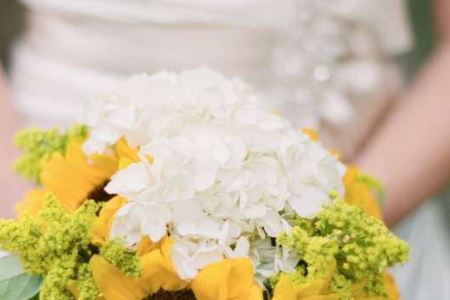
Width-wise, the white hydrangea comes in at 17 cm.
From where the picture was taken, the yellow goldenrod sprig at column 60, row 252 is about 71 cm away.
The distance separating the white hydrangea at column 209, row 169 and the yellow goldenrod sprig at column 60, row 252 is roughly 11 cm.
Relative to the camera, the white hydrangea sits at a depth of 71 cm.
